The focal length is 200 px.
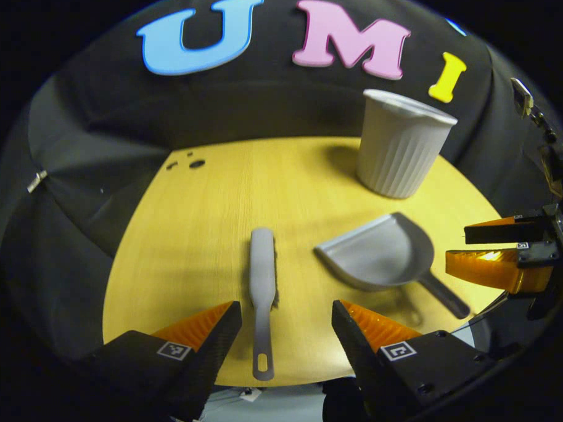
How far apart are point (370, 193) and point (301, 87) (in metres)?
0.343

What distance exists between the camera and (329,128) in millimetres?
535

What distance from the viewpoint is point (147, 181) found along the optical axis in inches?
19.21

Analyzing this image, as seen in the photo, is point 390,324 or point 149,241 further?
point 149,241

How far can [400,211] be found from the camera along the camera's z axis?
333mm

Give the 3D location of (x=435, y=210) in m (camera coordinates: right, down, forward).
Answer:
(0.331, -0.006, 0.330)

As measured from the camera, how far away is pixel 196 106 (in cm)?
40.1

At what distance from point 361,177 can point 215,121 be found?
40.3 cm

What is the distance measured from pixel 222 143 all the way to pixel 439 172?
68.1 centimetres

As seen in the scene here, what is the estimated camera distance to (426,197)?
36.2 cm

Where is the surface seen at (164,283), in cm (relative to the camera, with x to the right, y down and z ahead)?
(-16.9, 11.6, 23.0)

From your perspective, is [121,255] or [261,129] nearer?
[121,255]

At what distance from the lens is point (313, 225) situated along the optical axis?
0.313 m

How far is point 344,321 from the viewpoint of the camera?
10.0 centimetres

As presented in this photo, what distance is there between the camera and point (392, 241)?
0.917 feet

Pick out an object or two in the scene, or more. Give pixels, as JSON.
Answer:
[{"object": "small grey plastic broom", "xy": [263, 288]}]

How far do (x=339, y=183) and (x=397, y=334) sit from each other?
358 mm

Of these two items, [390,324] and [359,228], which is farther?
[359,228]
